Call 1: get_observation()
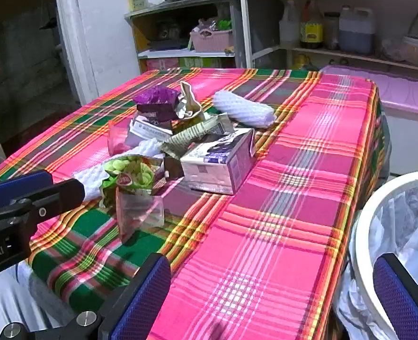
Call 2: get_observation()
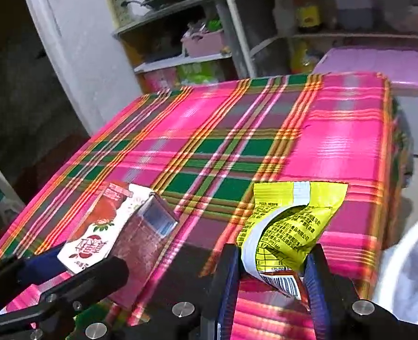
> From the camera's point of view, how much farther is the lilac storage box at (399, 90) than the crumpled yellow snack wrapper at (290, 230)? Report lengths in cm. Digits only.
62.1
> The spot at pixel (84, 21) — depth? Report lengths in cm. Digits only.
127.3
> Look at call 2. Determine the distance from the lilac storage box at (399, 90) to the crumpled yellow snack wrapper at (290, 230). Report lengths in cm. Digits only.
87.1
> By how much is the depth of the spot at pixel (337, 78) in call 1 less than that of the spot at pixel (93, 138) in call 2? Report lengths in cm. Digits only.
12.5
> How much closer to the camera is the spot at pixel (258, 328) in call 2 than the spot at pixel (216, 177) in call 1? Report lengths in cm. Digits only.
8.6
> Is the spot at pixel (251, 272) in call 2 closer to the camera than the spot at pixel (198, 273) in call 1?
yes
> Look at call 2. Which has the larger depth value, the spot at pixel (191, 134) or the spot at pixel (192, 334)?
spot at pixel (191, 134)
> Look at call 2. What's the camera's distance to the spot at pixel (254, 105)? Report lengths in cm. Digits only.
46.2
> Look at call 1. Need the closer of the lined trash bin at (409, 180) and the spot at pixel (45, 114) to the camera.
lined trash bin at (409, 180)
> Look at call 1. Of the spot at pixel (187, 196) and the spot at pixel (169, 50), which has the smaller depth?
spot at pixel (187, 196)
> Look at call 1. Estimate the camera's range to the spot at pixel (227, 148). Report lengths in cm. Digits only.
27.6
